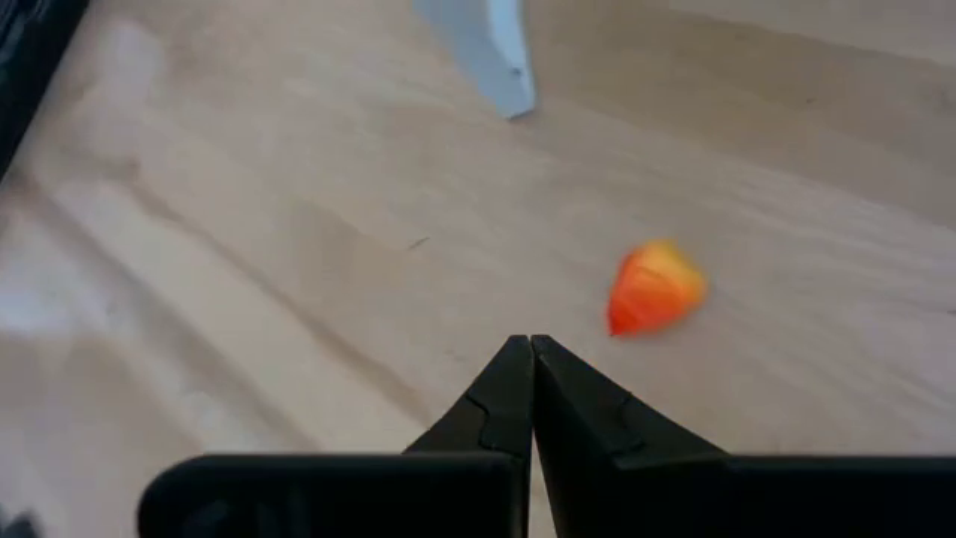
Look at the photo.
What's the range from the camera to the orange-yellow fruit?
6.0 inches

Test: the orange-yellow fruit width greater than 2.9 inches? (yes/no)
No

